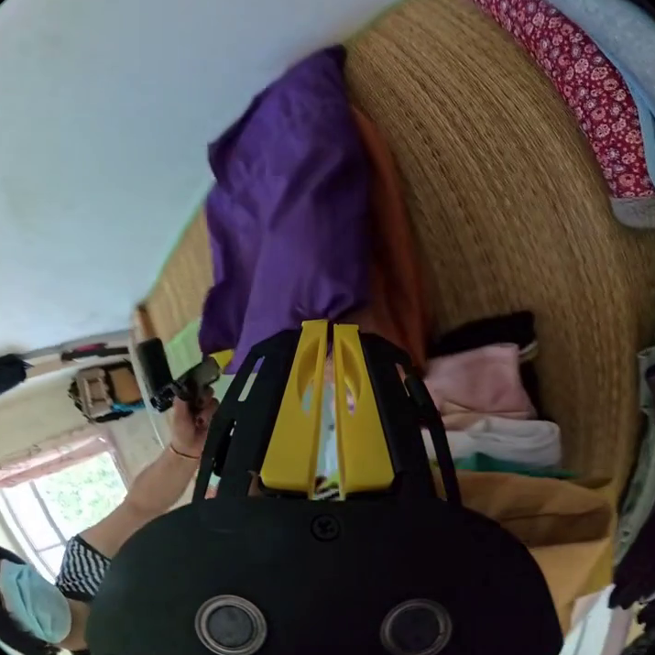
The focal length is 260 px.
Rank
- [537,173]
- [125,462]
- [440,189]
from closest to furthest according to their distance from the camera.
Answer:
1. [537,173]
2. [440,189]
3. [125,462]

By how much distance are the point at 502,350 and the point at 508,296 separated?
0.088 meters

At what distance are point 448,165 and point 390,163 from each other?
4.08 inches

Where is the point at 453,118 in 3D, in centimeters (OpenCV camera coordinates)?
(20.9, -35.0, 31.6)

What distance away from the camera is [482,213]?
34.4 centimetres

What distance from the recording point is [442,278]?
0.417 m

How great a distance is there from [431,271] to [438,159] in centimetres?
19.6

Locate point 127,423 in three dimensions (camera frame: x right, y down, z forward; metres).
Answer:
(-3.045, 1.444, 3.061)

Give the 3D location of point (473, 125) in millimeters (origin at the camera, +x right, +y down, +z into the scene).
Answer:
(235, -330, 301)

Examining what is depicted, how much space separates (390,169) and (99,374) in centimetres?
371.7

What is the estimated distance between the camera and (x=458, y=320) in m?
0.416

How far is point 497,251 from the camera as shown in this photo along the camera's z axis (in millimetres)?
344

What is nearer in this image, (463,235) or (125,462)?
(463,235)

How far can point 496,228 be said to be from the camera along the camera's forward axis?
0.335 m

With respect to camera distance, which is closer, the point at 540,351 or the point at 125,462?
the point at 540,351

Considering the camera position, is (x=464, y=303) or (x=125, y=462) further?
(x=125, y=462)

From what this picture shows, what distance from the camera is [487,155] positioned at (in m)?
0.307

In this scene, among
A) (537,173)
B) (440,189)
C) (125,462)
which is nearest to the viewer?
(537,173)

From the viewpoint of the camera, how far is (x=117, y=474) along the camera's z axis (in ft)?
9.070

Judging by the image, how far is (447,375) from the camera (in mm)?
399

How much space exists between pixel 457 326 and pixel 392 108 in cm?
41.9

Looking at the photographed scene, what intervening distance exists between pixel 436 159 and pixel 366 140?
0.419 ft

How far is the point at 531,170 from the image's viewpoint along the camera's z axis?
0.893 feet
